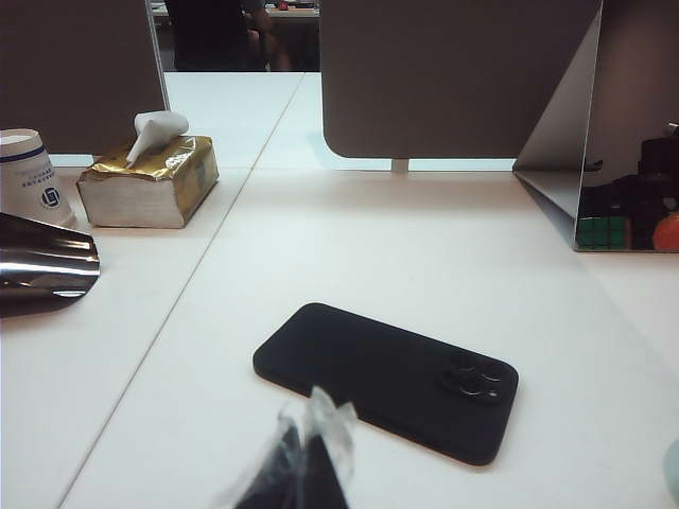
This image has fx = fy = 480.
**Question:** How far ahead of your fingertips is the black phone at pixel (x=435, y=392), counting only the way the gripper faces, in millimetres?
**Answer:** 151

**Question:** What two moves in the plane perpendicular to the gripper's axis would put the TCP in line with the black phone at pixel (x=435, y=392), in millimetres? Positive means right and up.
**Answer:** +60, -135

